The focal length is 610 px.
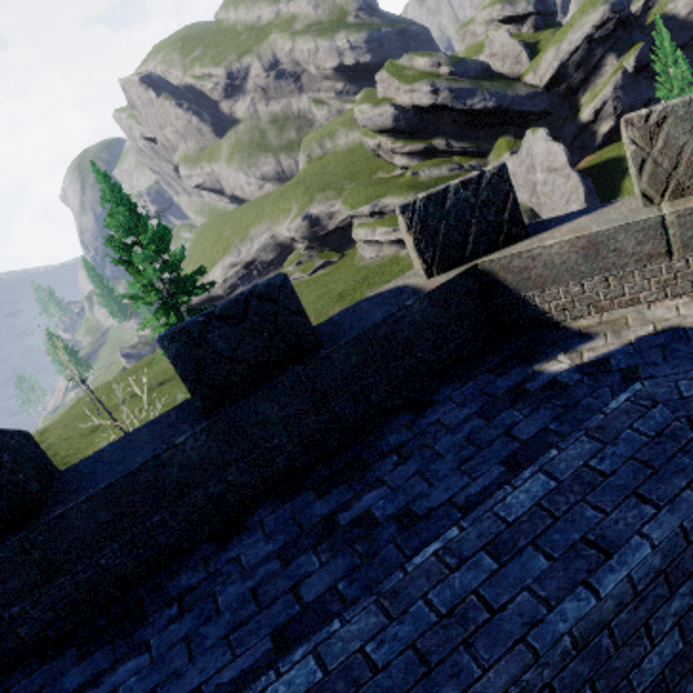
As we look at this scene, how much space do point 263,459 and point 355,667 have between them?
363 centimetres

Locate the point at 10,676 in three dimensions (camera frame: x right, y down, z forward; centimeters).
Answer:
(-280, 280, 599)

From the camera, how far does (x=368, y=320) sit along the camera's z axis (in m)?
6.81

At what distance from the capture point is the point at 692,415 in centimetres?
334

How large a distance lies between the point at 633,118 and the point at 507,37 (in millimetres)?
61180

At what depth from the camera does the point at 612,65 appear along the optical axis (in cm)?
5331

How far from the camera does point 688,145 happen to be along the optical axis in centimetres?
583

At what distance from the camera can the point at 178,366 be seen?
243 inches

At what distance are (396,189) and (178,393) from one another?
1016 inches

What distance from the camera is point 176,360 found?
6.16m

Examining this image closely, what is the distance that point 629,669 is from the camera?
2859 millimetres

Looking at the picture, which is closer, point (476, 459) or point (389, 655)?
point (389, 655)

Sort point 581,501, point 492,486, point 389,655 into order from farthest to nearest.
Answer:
point 492,486 > point 581,501 > point 389,655

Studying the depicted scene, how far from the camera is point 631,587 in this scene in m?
2.73

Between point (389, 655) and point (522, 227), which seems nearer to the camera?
point (389, 655)

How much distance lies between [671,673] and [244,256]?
6702 centimetres

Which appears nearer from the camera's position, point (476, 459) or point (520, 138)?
point (476, 459)

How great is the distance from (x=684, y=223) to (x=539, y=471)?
13.1 feet

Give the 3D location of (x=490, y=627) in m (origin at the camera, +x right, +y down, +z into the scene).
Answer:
(0.68, 1.29, 2.83)

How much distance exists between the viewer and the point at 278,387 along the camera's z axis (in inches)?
252

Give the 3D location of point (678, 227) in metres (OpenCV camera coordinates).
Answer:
(3.57, -1.29, 6.00)

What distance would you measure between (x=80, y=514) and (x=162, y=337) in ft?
5.51

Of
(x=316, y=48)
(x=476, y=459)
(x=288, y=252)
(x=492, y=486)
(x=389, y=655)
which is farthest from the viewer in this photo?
(x=316, y=48)
